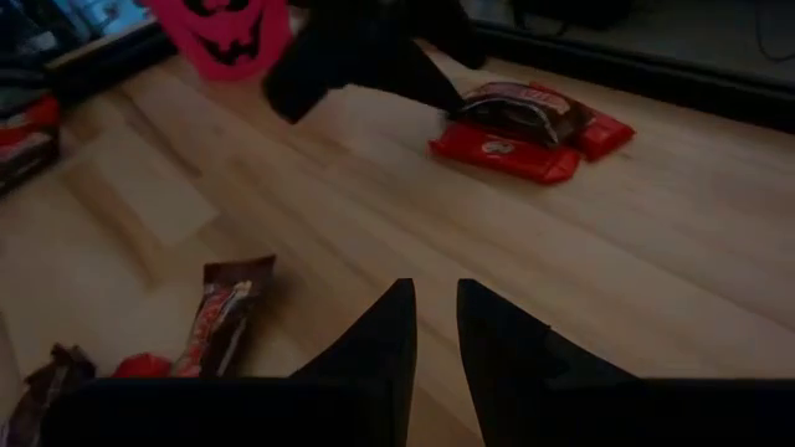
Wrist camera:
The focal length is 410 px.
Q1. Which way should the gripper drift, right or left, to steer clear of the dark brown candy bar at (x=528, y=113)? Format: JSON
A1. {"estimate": "left"}

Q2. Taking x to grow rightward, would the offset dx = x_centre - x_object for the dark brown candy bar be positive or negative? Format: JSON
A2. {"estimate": "negative"}

